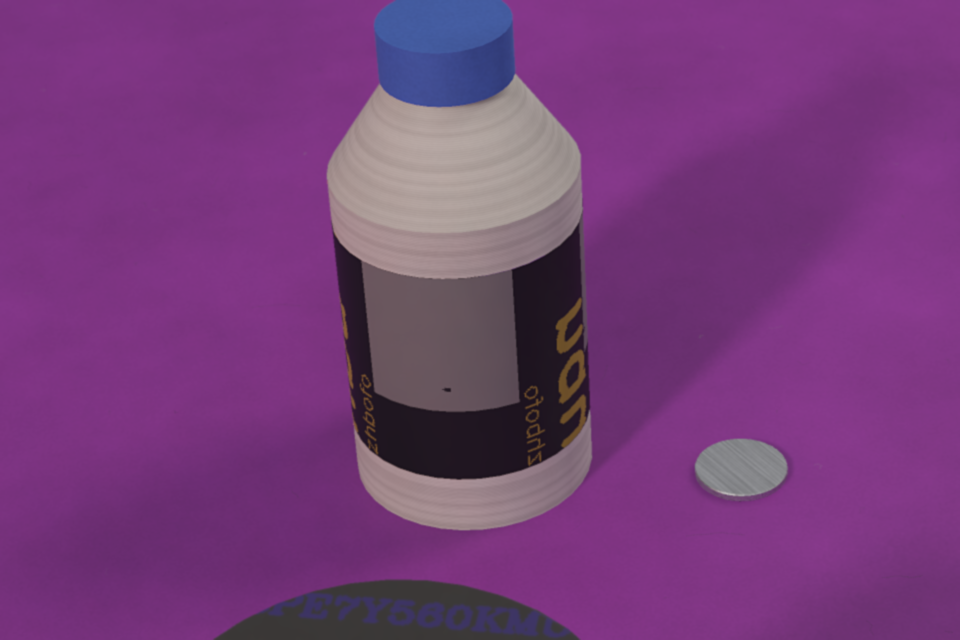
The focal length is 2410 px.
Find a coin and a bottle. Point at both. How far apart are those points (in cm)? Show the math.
Coin: pixel (741, 470), depth: about 57.3 cm
Bottle: pixel (461, 276), depth: about 52.3 cm
Gap across the image: about 8.0 cm
Depth gap = 57.3 - 52.3 = 5.0 cm
Total distance = sqrt(gap across the image^2 + depth gap^2) = sqrt(8.0^2 + 5.0^2) = 9.4 cm
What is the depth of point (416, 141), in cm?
51.8
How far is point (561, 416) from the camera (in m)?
0.557
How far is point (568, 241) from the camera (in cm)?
53.5
